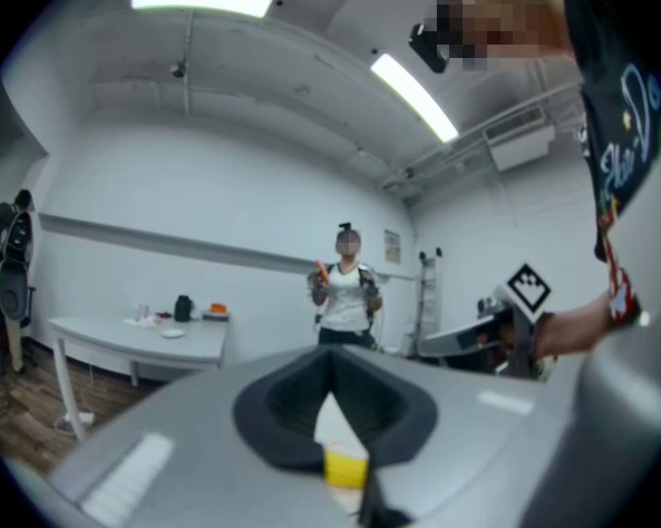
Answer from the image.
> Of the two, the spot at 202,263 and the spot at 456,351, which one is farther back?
The spot at 202,263
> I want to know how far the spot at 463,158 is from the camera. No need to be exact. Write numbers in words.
One hundred ninety-four centimetres
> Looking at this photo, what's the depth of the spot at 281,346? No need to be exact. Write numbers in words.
One hundred sixty-seven centimetres
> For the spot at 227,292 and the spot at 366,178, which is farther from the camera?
The spot at 366,178
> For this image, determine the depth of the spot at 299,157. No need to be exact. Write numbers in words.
Two hundred centimetres
